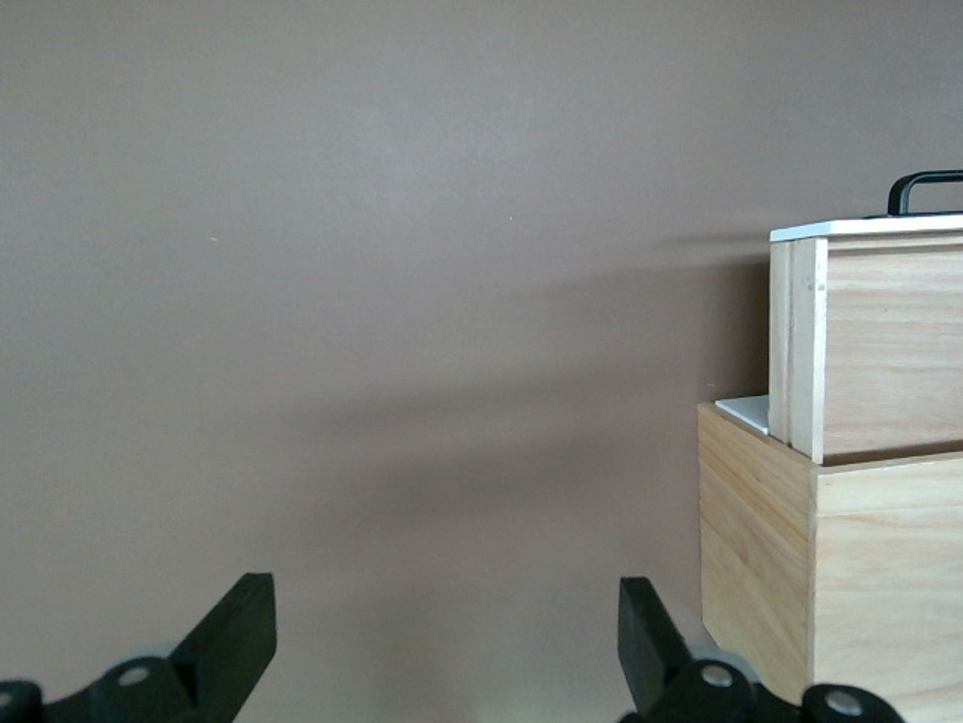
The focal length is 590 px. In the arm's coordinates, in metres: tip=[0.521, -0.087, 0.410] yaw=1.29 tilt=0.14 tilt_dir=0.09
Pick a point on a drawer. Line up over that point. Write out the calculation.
Drawer: pixel (880, 339)
Spot straight below the gripper: (454, 337)
Gap right in the picture: about 0.329 m
Gap up in the picture: about 0.015 m
Picture right, in the arm's axes = (cos(yaw), sin(yaw)) = (cos(1.29), sin(1.29)) = (0.277, 0.961)
Picture up, in the arm's axes = (-sin(yaw), cos(yaw)) = (-0.961, 0.277)
Move = gap right * picture right + gap up * picture up = 0.329 * (0.277, 0.961) + 0.015 * (-0.961, 0.277) = (0.077, 0.320) m
New position = tip + move = (0.521, -0.087) + (0.077, 0.320) = (0.598, 0.233) m
Length of the move = sqrt(0.077^2 + 0.320^2) = 0.329 m
Lined up before the move (within 0.02 m)? 0.329 >= 0.02, so no
